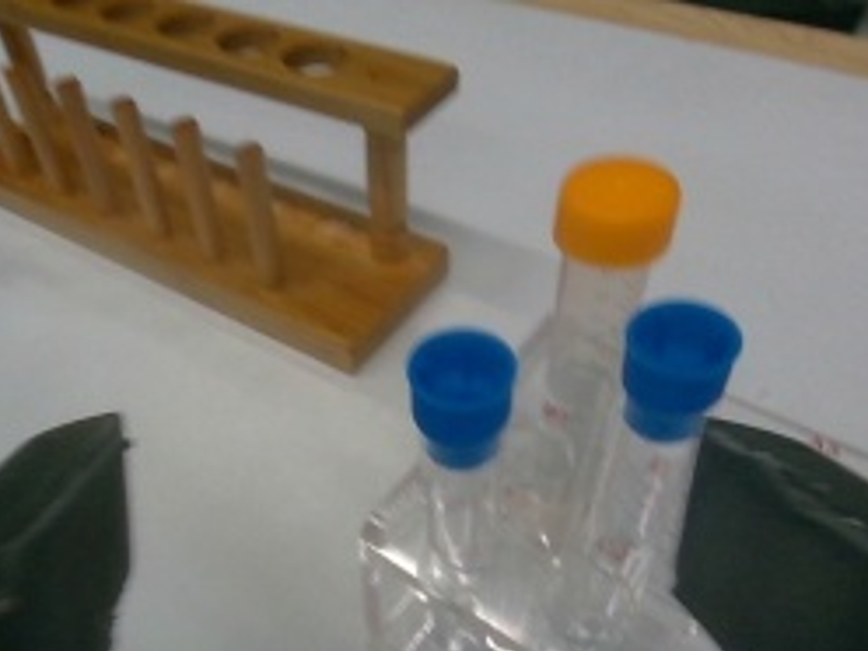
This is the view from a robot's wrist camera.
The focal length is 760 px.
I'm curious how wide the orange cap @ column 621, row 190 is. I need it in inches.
Something like 0.7 inches.
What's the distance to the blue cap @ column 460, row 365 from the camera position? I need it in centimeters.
Somewhere near 11.7 centimeters.
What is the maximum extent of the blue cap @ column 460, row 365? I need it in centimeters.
It's 2.2 centimeters long.
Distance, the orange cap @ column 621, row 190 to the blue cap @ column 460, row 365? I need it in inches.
It's about 1.9 inches.
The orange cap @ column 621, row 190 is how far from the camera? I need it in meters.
I'd estimate 0.134 meters.
